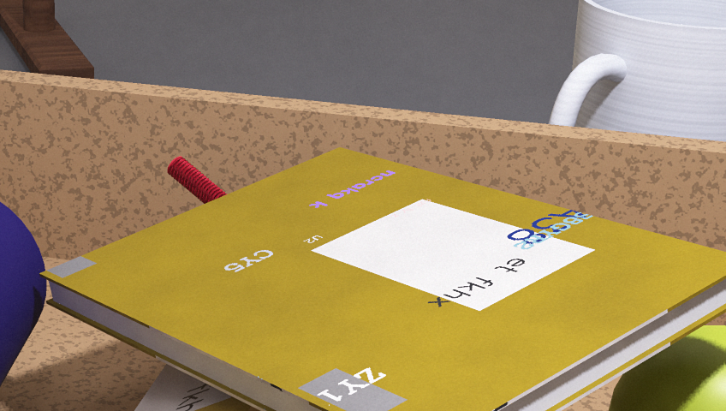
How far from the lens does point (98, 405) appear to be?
526 millimetres

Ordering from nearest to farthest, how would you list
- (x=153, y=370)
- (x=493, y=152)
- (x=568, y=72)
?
(x=153, y=370), (x=493, y=152), (x=568, y=72)

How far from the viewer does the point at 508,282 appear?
434 millimetres

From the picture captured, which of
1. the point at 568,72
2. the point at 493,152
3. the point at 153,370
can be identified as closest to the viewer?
the point at 153,370

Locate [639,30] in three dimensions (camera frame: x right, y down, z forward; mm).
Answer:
(106, -67, 612)

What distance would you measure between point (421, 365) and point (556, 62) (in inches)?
23.30

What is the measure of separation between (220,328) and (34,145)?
21.8 cm

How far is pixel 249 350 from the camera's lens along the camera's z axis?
419mm

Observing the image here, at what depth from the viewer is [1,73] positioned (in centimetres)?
62.7

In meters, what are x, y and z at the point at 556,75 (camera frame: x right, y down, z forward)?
(0.114, -0.076, 0.937)

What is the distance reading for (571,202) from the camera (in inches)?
23.31

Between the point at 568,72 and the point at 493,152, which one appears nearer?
the point at 493,152

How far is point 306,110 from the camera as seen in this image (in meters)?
0.599

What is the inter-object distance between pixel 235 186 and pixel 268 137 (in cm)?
2.5

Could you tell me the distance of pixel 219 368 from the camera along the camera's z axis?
42.2 centimetres

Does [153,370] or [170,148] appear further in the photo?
[170,148]

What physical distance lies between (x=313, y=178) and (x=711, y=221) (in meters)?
0.154

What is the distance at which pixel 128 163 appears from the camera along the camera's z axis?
620mm

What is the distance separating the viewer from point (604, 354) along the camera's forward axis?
396 mm

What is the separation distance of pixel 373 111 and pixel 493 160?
0.049 m

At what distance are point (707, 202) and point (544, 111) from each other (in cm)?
29.2

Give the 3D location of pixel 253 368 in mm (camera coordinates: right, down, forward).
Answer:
(-28, 42, 409)

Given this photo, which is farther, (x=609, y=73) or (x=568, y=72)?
(x=568, y=72)
